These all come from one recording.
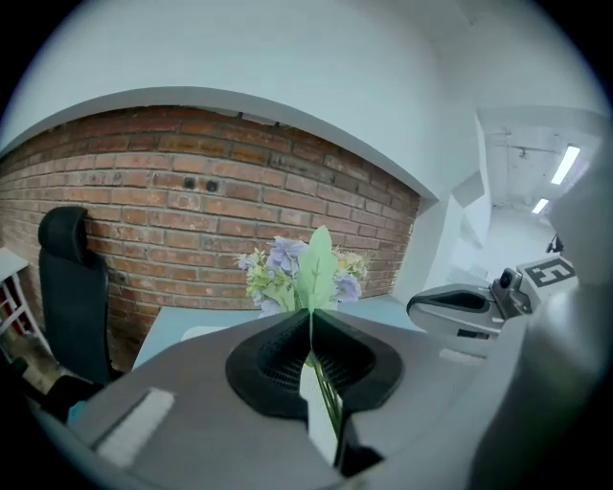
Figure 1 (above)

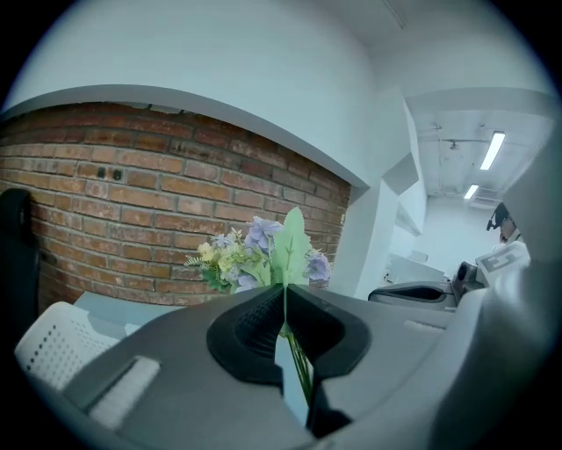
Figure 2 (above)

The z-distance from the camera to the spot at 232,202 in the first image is 40.4 centimetres.
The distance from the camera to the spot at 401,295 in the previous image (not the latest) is 82.4 centimetres.
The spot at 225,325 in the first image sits 40.8 centimetres from the camera.
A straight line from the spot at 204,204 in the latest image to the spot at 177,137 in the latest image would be 23.4 centimetres long.
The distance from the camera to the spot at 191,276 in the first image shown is 40.2 centimetres.
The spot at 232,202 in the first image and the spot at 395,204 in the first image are 74.6 centimetres apart.
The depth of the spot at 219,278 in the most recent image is 29.7 centimetres.
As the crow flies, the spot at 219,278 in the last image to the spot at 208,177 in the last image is 30.5 centimetres.
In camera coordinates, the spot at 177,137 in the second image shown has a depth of 30.7 centimetres.
